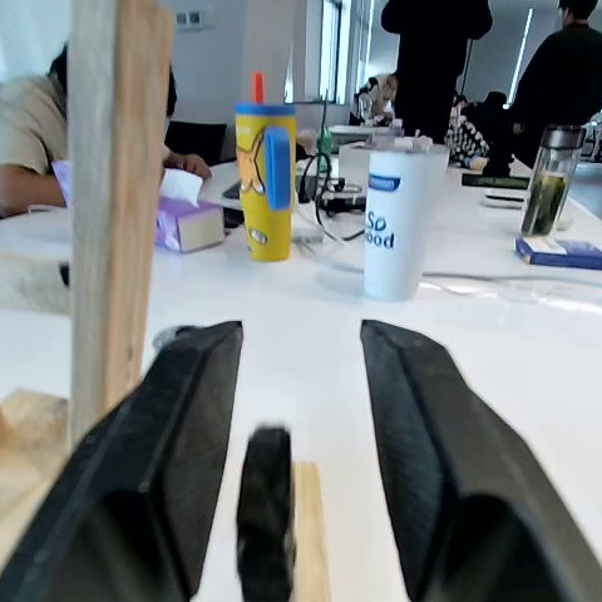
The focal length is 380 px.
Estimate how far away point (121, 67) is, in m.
0.12
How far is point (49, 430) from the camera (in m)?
0.24
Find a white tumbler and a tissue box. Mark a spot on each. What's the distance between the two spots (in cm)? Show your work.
White tumbler: pixel (405, 178), depth ≈ 39.9 cm
Tissue box: pixel (188, 228), depth ≈ 60.2 cm
Difference across the image ≈ 28.2 cm
Depth difference = 60.2 − 39.9 = 20.3 cm
Total distance = √(difference across the image² + depth difference²) = √(28.2² + 20.3²) = 34.7 cm
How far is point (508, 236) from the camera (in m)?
0.71
